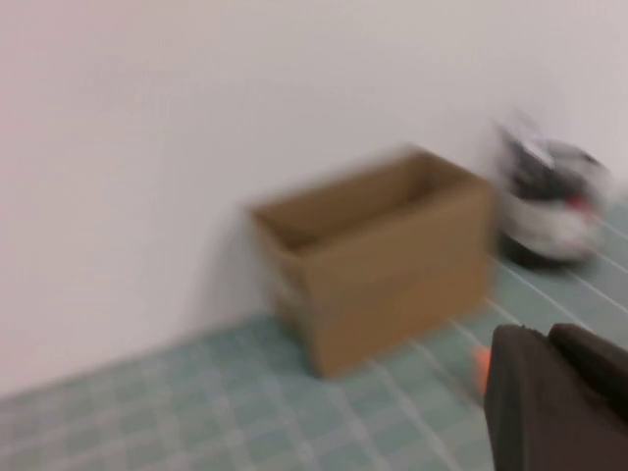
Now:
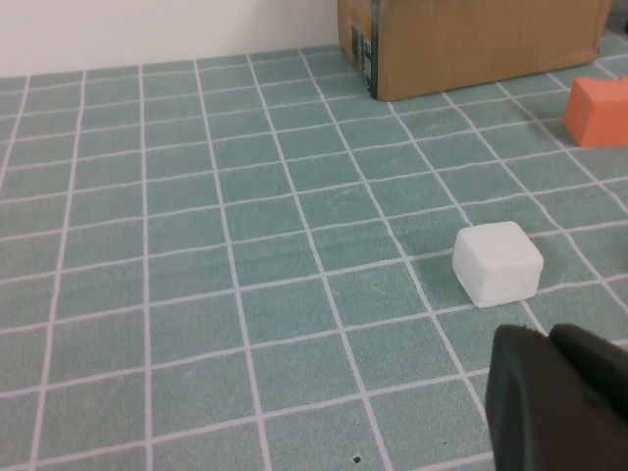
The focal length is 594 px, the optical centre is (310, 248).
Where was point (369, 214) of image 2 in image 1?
out of view
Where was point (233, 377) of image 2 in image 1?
out of view
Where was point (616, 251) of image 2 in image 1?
out of view
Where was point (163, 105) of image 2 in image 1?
[120, 420]
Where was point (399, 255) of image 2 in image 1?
out of view
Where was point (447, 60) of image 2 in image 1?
[364, 336]
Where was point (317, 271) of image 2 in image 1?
out of view
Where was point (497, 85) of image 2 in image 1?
[412, 342]
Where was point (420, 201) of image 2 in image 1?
out of view
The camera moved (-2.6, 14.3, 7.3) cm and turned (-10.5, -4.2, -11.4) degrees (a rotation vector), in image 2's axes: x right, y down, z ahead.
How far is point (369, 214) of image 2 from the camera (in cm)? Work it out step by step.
In image 1: out of view, so can't triangulate
Depth ~ 38.7 cm
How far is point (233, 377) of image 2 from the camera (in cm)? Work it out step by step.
In image 1: out of view, so can't triangulate
Depth ~ 29.6 cm
